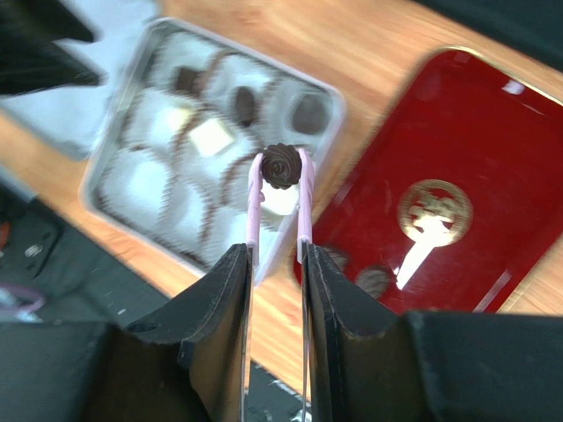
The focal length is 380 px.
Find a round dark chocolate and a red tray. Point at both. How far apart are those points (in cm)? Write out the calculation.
Round dark chocolate: at (309, 115), depth ≈ 32.2 cm
Red tray: at (484, 166), depth ≈ 31.1 cm
Difference across the image ≈ 15.0 cm
Depth difference = 32.2 - 31.1 = 1.1 cm
Distance = √(difference across the image² + depth difference²) = √(15.0² + 1.1²) = 15.0 cm
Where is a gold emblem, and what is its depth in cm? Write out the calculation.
Pixel: (434, 210)
Edge pixels: (399, 204), (469, 221)
Apparent size = √((469 - 399)² + (221 - 204)²) = 72 px
True size ≈ 5.9 cm
Depth = focal length × true size / apparent size = 380 × 5.9 / 72 = 31.1 cm
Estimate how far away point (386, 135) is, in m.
0.328
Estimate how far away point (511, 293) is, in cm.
30.4
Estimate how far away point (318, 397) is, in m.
0.092
